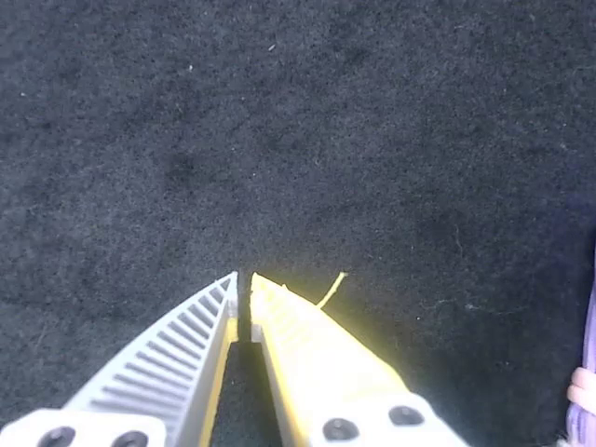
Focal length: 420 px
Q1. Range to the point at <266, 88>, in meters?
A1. 0.154 meters

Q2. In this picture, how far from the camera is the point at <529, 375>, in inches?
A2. 5.9 inches

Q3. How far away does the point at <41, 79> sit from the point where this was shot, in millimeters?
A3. 152 millimeters

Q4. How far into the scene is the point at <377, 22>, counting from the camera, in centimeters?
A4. 15.4 centimeters

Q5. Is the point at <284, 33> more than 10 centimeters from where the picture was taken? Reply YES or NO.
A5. YES

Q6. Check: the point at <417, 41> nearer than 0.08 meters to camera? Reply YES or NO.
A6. NO

